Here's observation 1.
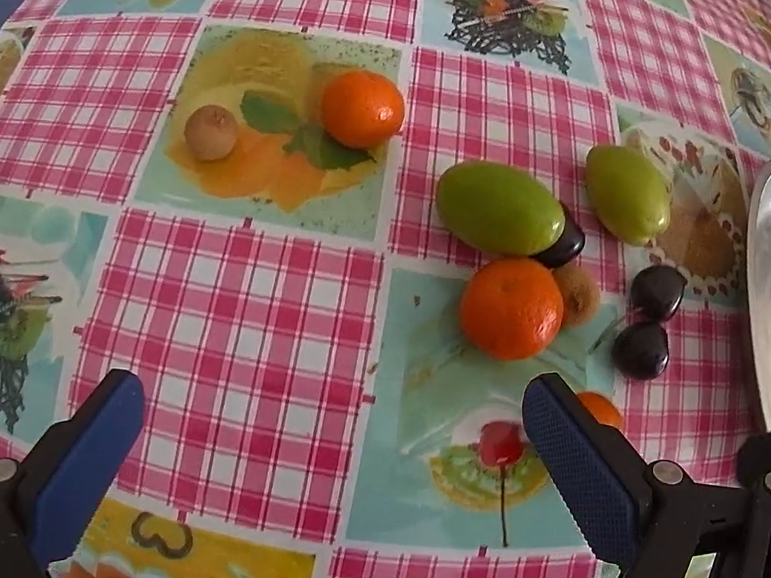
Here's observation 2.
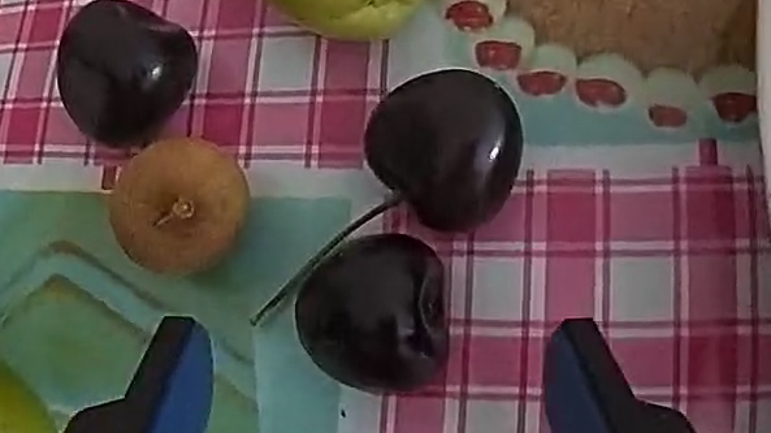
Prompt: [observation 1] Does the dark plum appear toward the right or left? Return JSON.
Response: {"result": "right"}

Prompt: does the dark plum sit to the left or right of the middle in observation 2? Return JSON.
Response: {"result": "left"}

